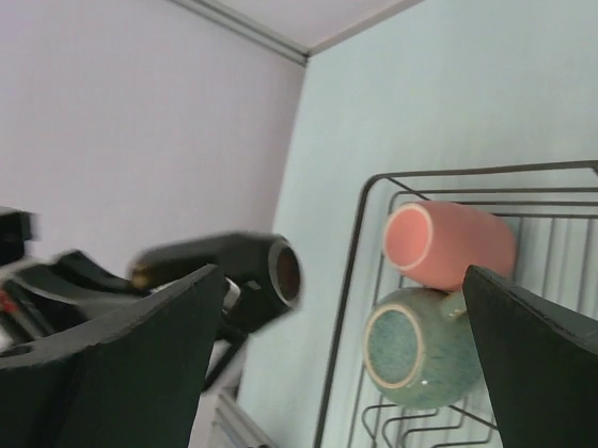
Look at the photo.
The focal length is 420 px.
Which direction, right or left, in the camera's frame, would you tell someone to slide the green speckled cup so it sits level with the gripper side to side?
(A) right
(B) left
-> (B) left
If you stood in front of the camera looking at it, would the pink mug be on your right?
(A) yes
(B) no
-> (B) no
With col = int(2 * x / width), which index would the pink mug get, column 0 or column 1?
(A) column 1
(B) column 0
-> (A) column 1
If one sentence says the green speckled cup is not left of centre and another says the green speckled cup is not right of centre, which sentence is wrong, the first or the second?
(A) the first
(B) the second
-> (B) the second
